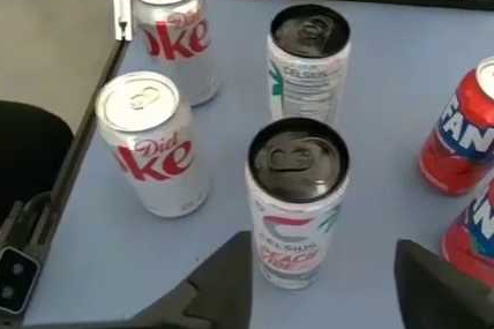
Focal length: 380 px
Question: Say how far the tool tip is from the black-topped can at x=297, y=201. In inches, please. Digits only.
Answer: 3.2

